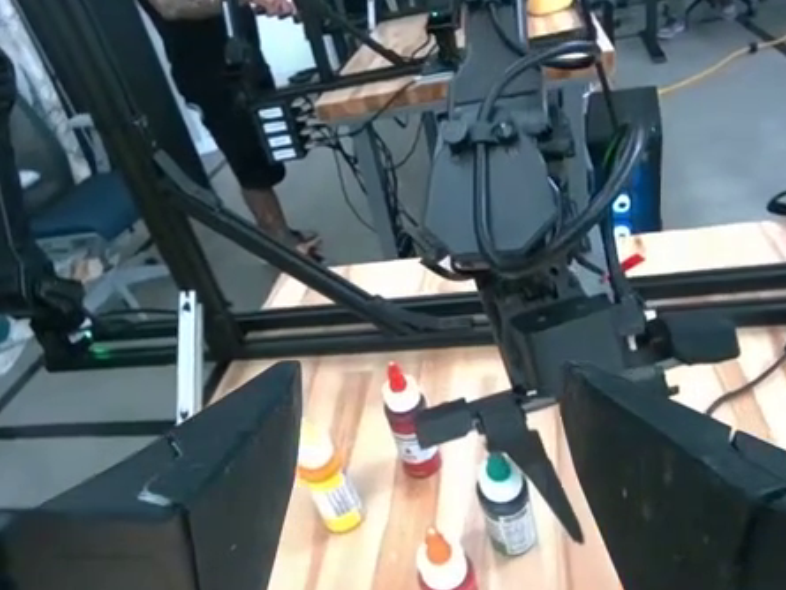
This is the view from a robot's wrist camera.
what's the in-plane offset to the small food coloring bottle at column 504, row 490 from the tool tip's line
right: 64 mm, down: 197 mm
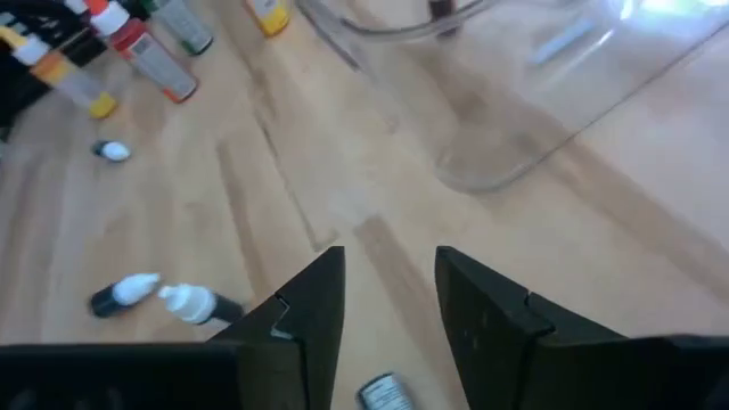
what's the in-plane offset to the white cap at column 188, row 300 from the tool tip's line
left: 97 mm, down: 54 mm
